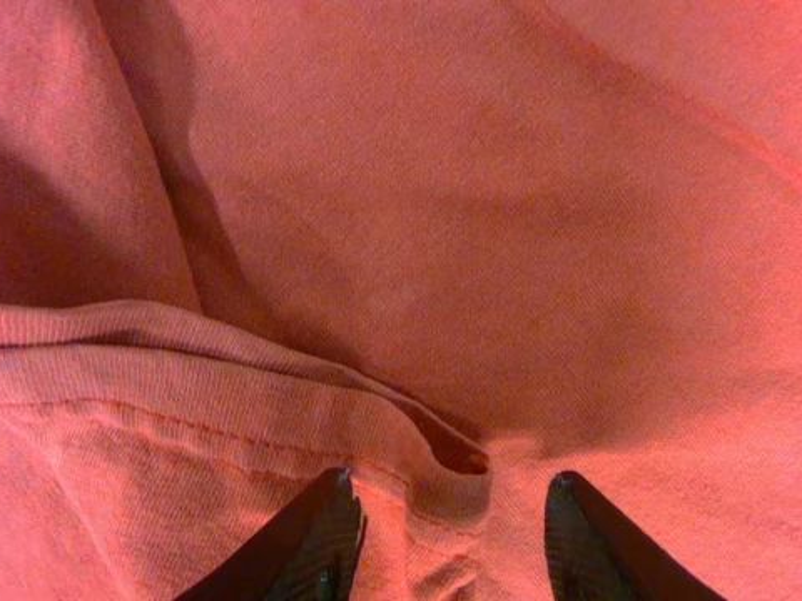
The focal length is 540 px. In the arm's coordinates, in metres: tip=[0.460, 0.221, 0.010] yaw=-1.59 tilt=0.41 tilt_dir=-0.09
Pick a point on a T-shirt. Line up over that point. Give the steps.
T-shirt: at (590, 217)
Where the gripper would land: (447, 479)
Error right in the image: about 0.029 m
Error up in the image: about 0.051 m
Image right, in the arm's axes = (cos(yaw), sin(yaw)) = (cos(-1.59), sin(-1.59)) = (-0.019, -1.000)
Image up, in the arm's axes = (-sin(yaw), cos(yaw)) = (1.000, -0.019)
Move = error right * image right + error up * image up = 0.029 * (-0.019, -1.000) + 0.051 * (1.000, -0.019) = (0.050, -0.030) m
New position = tip + move = (0.460, 0.221) + (0.050, -0.030) = (0.510, 0.191) m
Length of the move = sqrt(0.050^2 + (-0.030)^2) = 0.058 m
Lined up before moving (within 0.02 m)? 0.058 >= 0.02, so no
